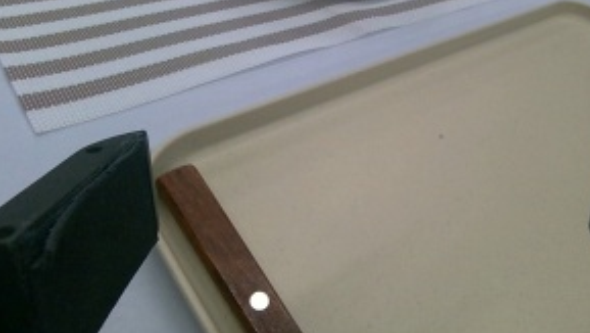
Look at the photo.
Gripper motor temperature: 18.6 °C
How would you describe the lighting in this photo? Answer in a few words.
Dim and soft
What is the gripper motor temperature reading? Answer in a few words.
18.6 °C
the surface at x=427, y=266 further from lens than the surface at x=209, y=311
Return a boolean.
True
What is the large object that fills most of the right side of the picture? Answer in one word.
Tray
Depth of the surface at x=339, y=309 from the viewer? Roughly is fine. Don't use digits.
Sixteen centimetres
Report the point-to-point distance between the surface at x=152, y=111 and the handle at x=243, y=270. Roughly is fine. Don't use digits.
Ten centimetres
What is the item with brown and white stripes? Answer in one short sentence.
It is a woven placemat.
